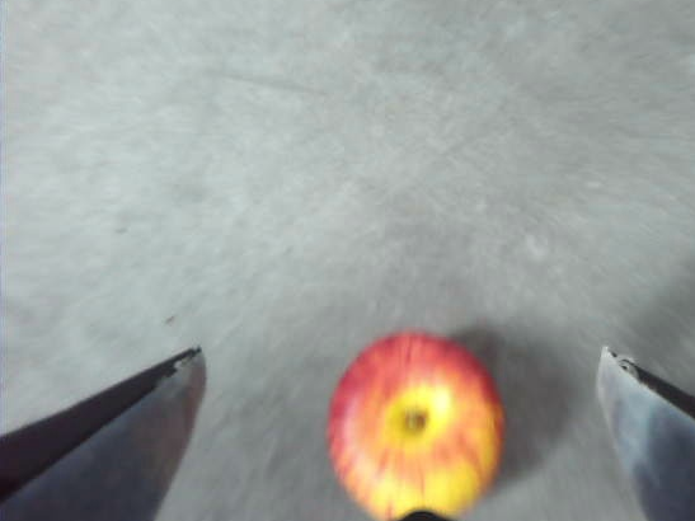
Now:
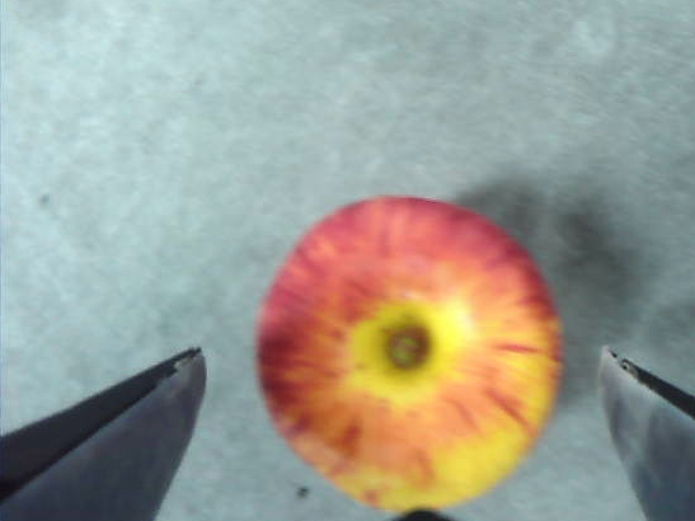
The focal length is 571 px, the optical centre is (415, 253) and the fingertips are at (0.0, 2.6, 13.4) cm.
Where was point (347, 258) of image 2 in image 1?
[387, 364]
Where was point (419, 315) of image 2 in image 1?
[423, 400]
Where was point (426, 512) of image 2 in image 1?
[425, 512]
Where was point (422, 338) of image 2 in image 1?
[423, 416]
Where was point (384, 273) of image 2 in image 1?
[406, 375]
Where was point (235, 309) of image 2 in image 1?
[296, 401]
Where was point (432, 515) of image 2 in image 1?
[430, 514]
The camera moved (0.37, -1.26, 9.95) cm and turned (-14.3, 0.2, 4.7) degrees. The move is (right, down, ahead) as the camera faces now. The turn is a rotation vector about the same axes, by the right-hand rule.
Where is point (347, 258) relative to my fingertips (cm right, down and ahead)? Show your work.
Match in image 1: (387, 364)
Lens distortion: small
With the camera's turn undone = (387, 364) rotated by (14.3, -0.2, -4.7) degrees = (389, 222)
Parallax in x = 389 - 347 = 42 px
Pixels from centre = 389 - 415 = -26 px
Depth = (focal length * move right - pixels from centre * move ahead) / parallax = (571 * 0.37 - (-26) * 9.95) / 42 = (211.27 - (-258.7)) / 42 = 469.97 / 42 = 11.2 cm
Right of the camera = (x - centre x) * depth / focal length = (347 - 415) * 11.2 / 571 = -1.3 cm
Down from the camera = (y - centre y) * depth / focal length = (258 - 253) * 11.2 / 571 = 0.1 cm
Offset = (right, down, depth) - fingertips = (-1.3, 0.1, 11.2) - (0.0, 2.6, 13.4) = (-1.3, -2.5, -2.2) cm
Between the fingers? no
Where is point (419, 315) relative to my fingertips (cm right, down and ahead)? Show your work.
Match in image 1: (423, 400)
Lens distortion: small
With the camera's turn undone = (423, 400) rotated by (14.3, -0.2, -4.7) degrees = (427, 253)
Parallax in y = 253 - 315 = -62 px
Pixels from centre = 253 - 253 = 0 px
Depth = (focal length * move down - pixels from centre * move ahead) / parallax = (571 * (-1.26) - 0 * 9.95) / (-62) = (-719.46 - 0) / (-62) = -719.46 / (-62) = 11.6 cm
Right of the camera = (x - centre x) * depth / focal length = (419 - 415) * 11.6 / 571 = 0.1 cm
Down from the camera = (y - centre y) * depth / focal length = (315 - 253) * 11.6 / 571 = 1.3 cm
Offset = (right, down, depth) - fingertips = (0.1, 1.3, 11.6) - (0.0, 2.6, 13.4) = (0.1, -1.3, -1.8) cm
Between the fingers? no
